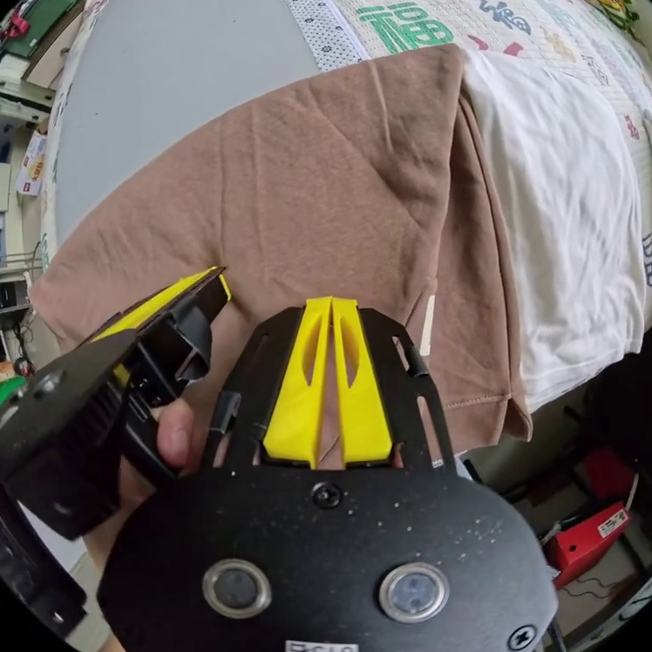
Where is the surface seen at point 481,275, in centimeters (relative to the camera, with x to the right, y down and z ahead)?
(16.2, -5.1, 21.8)

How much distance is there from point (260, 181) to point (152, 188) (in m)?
0.139

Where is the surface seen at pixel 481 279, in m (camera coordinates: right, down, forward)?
(0.163, -0.046, 0.220)

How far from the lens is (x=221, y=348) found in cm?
24.2

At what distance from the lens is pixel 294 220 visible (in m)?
0.215

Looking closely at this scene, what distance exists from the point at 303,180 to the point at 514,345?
0.280m

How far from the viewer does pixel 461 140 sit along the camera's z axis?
0.178 metres

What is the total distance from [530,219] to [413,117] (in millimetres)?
168

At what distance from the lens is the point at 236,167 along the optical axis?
0.663 feet

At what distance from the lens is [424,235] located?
0.698 feet

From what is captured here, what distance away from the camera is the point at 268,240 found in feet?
0.721

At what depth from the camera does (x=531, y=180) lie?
6.91 inches

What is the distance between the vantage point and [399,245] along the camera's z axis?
0.717ft

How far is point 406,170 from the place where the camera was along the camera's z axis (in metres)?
0.190

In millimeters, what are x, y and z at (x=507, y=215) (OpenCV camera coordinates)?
(199, -117, 203)

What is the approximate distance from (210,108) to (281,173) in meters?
0.145

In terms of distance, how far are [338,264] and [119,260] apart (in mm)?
277

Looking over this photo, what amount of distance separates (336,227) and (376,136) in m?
0.101
